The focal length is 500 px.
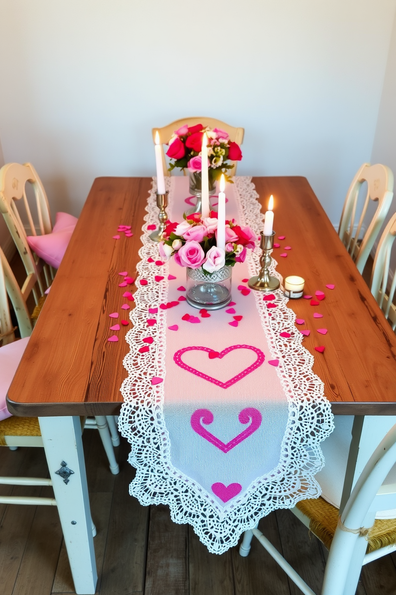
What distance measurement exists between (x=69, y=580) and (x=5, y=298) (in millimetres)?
850

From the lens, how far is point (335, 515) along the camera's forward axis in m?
1.16

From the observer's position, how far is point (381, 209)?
172cm

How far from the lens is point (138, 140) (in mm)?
3070

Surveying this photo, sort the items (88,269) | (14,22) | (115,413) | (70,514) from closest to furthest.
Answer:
(115,413) → (70,514) → (88,269) → (14,22)

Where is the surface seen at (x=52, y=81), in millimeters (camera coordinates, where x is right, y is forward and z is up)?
(-838, 2900, 1240)

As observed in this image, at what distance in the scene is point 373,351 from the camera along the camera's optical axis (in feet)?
3.87

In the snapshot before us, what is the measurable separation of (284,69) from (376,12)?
553mm

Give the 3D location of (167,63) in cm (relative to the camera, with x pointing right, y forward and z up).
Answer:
(-18, 286, 132)

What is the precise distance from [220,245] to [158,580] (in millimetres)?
987

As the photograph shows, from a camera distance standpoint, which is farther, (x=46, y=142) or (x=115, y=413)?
(x=46, y=142)

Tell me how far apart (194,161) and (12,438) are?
1047 mm

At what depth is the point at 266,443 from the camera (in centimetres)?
105

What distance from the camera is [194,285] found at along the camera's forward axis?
1359 mm

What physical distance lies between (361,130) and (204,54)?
104 cm

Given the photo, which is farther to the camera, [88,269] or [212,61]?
[212,61]

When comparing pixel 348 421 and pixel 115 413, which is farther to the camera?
pixel 348 421

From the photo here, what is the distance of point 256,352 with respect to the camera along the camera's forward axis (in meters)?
1.18

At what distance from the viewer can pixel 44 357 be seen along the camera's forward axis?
1160 mm

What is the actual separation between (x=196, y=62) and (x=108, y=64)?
499mm

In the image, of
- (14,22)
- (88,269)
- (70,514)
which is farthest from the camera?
(14,22)

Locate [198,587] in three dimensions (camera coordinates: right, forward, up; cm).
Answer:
(0, 145, -83)

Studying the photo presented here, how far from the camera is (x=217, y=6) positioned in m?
2.72
